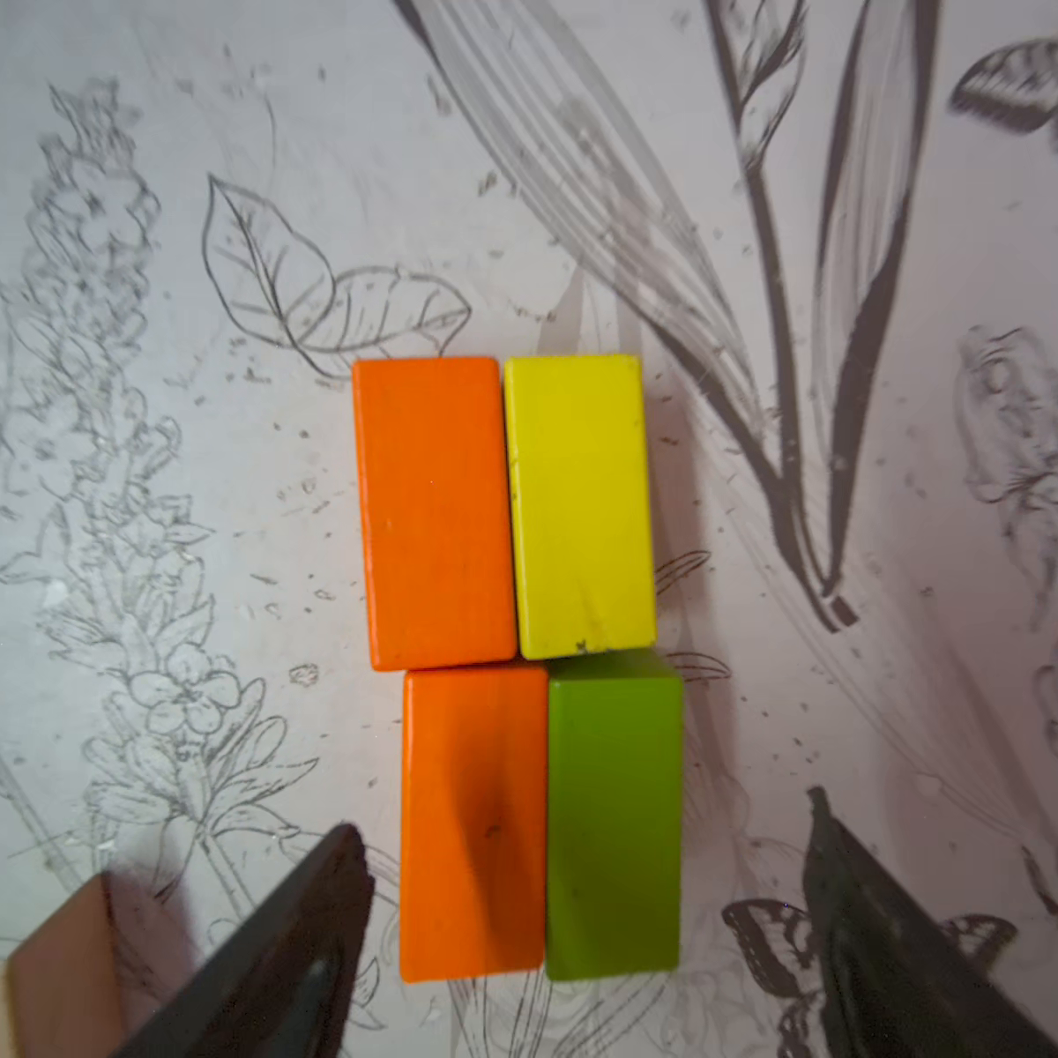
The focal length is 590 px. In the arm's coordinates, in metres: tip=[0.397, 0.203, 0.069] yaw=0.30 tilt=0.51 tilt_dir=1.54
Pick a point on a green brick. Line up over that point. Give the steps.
Green brick: at (614, 696)
Where the gripper would land: (562, 776)
Offset right in the image: about 0.010 m
Offset up in the image: about 0.016 m
Image right, in the arm's axes = (cos(yaw), sin(yaw)) = (cos(0.30), sin(0.30)) = (0.955, 0.296)
Image up, in the arm's axes = (-sin(yaw), cos(yaw)) = (-0.296, 0.955)
Move = offset right * image right + offset up * image up = 0.010 * (0.955, 0.296) + 0.016 * (-0.296, 0.955) = (0.005, 0.018) m
Target = tip + move = (0.397, 0.203) + (0.005, 0.018) = (0.402, 0.221) m
Distance to move = sqrt(0.005^2 + 0.018^2) = 0.019 m
Lined up to begin with (within 0.02 m)? 0.019 < 0.02, so yes
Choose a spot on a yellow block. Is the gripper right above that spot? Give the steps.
Yellow block: at (573, 398)
Where the gripper would land: (562, 776)
Offset right in the image: about 0.001 m
Offset up in the image: about 0.075 m
Image right, in the arm's axes = (cos(yaw), sin(yaw)) = (cos(0.30), sin(0.30)) = (0.955, 0.296)
Image up, in the arm's axes = (-sin(yaw), cos(yaw)) = (-0.296, 0.955)
Move = offset right * image right + offset up * image up = 0.001 * (0.955, 0.296) + 0.075 * (-0.296, 0.955) = (-0.021, 0.072) m
Target = tip + move = (0.397, 0.203) + (-0.021, 0.072) = (0.376, 0.275) m
Distance to move = sqrt((-0.021)^2 + 0.072^2) = 0.075 m
Lined up (within 0.02 m)? 0.075 >= 0.02, so no
